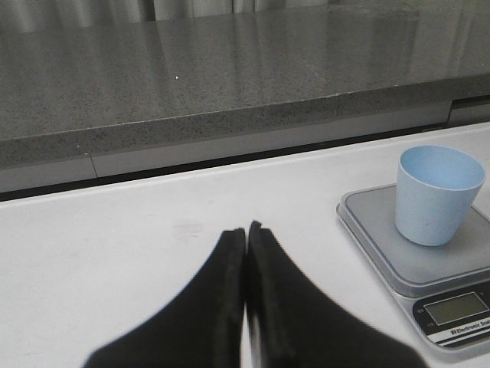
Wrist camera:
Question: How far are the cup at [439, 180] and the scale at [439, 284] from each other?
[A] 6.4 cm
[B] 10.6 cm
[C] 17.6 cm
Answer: B

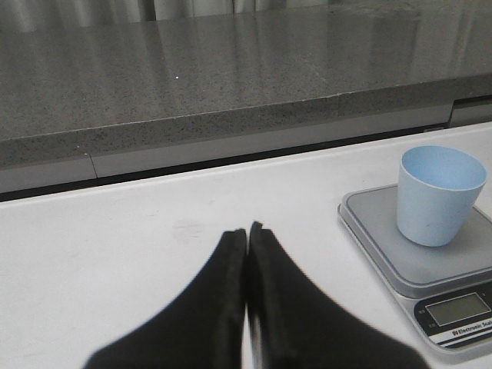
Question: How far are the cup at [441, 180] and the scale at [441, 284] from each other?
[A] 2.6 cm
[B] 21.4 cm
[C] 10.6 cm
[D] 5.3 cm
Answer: C

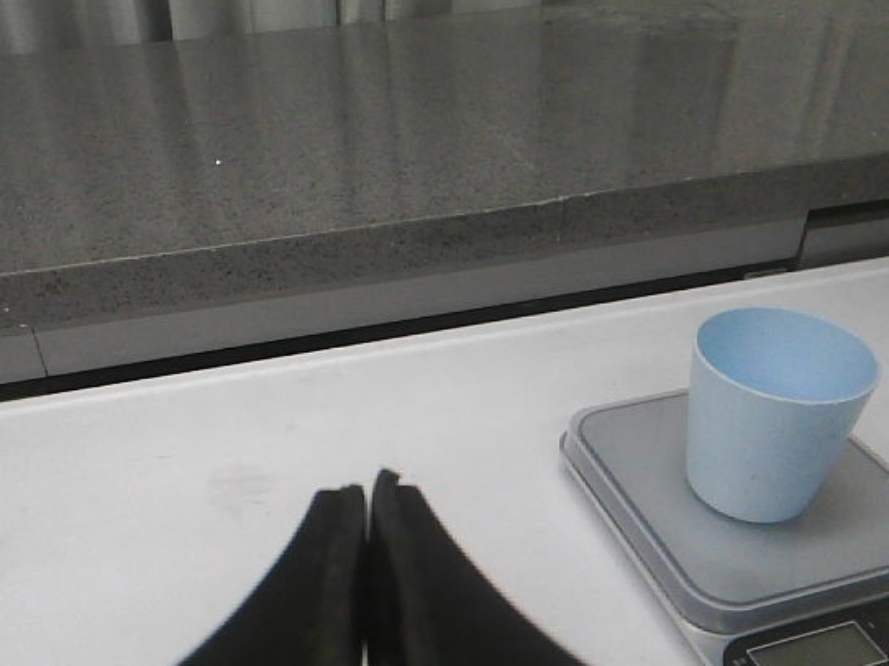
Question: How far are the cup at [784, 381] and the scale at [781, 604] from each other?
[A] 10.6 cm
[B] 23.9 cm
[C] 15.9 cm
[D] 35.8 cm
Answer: A

